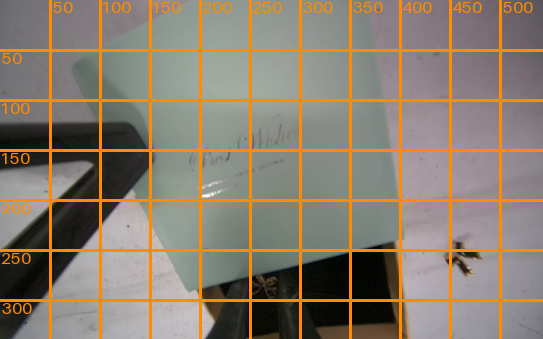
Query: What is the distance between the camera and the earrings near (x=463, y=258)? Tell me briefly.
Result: Its depth is about 4 inches.
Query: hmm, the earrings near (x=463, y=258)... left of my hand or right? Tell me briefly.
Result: Right, as far as I can tell.
